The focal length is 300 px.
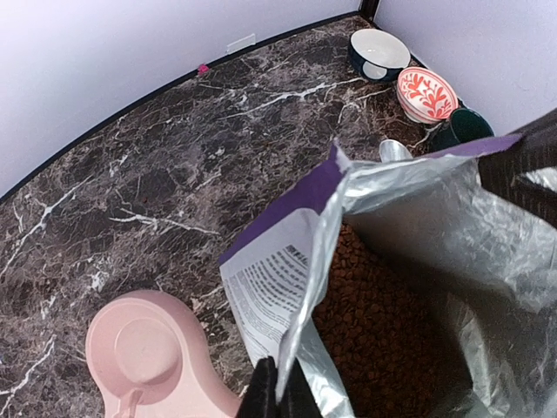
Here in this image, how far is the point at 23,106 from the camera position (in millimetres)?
338

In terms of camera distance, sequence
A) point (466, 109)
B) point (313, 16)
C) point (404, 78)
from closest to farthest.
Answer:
point (466, 109) < point (404, 78) < point (313, 16)

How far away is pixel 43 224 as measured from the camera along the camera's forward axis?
392 millimetres

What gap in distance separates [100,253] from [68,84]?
0.896ft

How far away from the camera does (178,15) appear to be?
397 millimetres

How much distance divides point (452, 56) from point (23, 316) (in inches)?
36.94

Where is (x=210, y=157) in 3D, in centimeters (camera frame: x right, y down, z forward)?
(-9.0, -7.8, 43.4)

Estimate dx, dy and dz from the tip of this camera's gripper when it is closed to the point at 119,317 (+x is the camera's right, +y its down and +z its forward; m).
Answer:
(-0.192, 0.080, 0.232)

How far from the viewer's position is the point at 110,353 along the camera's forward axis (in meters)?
0.32

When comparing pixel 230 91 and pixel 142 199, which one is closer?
pixel 142 199

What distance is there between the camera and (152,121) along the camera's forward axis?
1.496ft

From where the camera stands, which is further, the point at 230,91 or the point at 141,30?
the point at 230,91

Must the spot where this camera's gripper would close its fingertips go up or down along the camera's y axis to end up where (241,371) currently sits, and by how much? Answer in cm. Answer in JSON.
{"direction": "down", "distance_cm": 14.7}

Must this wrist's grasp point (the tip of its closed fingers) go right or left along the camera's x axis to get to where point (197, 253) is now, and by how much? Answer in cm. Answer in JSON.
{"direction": "left", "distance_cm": 10.0}

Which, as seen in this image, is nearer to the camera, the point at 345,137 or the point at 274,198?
the point at 274,198

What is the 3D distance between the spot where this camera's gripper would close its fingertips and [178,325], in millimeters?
251

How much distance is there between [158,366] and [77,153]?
369mm

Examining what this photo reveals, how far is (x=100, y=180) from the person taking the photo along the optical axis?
0.42m

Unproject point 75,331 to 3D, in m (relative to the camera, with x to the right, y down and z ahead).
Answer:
(-0.280, 0.173, 0.340)

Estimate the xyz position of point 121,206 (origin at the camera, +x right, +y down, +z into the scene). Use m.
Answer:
(-0.221, -0.005, 0.405)

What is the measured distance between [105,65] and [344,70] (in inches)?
16.42

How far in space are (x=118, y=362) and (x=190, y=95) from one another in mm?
429

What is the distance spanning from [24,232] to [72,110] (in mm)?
225

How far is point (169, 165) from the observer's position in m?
0.43

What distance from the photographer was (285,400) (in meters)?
0.07

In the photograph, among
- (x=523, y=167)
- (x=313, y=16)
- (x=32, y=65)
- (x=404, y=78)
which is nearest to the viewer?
(x=523, y=167)

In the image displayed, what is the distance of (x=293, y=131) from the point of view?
45.1cm
